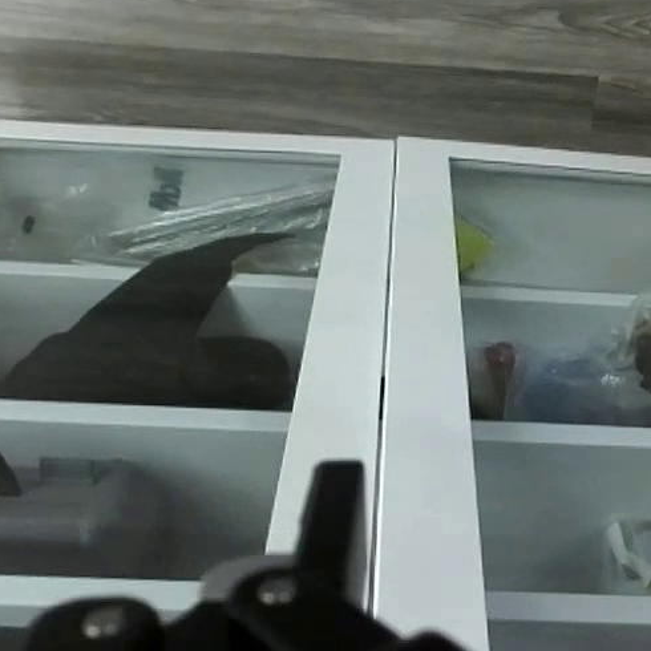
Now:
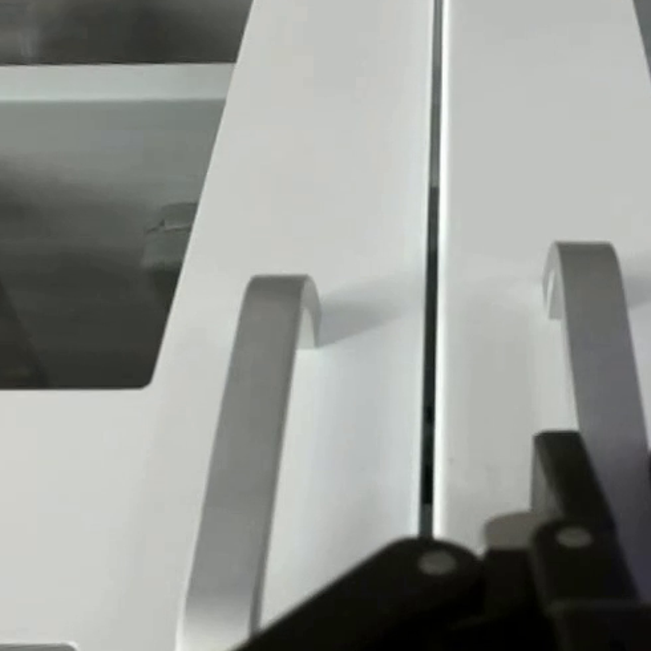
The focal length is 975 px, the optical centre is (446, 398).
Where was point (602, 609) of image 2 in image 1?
on the gripper
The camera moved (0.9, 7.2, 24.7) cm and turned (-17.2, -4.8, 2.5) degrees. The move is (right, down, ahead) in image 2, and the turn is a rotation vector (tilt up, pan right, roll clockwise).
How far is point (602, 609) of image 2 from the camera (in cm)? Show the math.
In image 1: it moves with the camera, so can't triangulate
Depth by eye ≈ 10.3 cm
